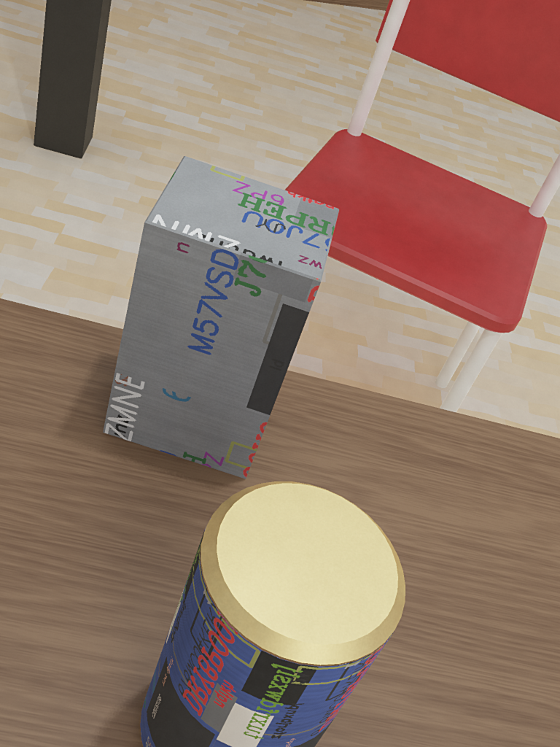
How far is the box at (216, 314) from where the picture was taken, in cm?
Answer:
About 37.5 cm
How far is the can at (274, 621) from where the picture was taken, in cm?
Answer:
About 24.3 cm
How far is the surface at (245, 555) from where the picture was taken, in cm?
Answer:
About 25.6 cm
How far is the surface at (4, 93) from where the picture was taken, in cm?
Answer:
About 231.8 cm
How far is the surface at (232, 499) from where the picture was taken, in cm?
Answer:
About 27.3 cm
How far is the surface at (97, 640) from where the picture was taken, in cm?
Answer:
About 35.5 cm
